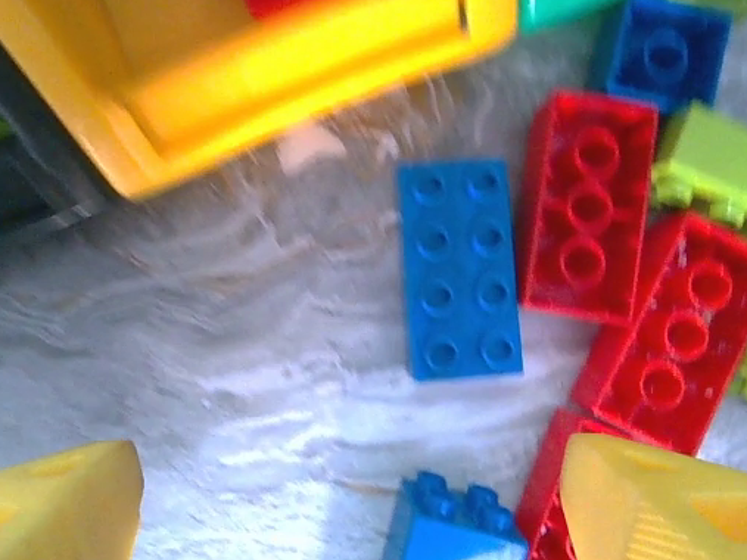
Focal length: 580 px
Query: If the red lego at [590, 149] were nudged slightly leftward in the image, would it get farther sideways from the blue lego at [456, 547]?
A) yes B) no
Result: B
Query: To slide the red lego at [590, 149] away from the centre of the photo, which side of it should you push on, right or left?
A) right B) left
Result: B
Query: Sweeping your gaze down the frame from its upper edge, which would you notice first, the red lego at [590, 149] or the blue brick at [461, 310]?
A) the red lego B) the blue brick
Result: A
